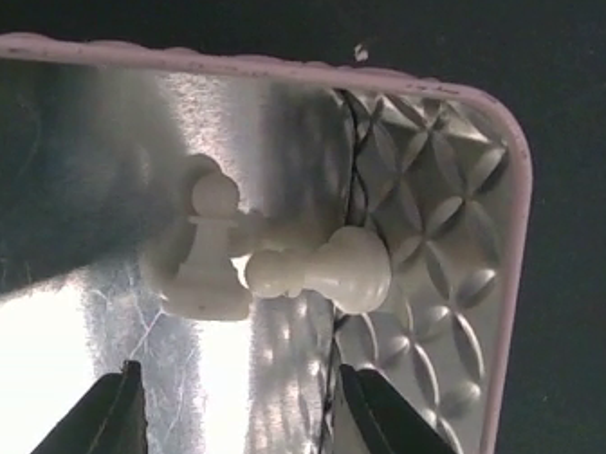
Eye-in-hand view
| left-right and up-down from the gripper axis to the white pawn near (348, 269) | right 1.9 centimeters, then up 0.1 centimeters |
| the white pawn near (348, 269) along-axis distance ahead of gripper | 3.3 centimeters |
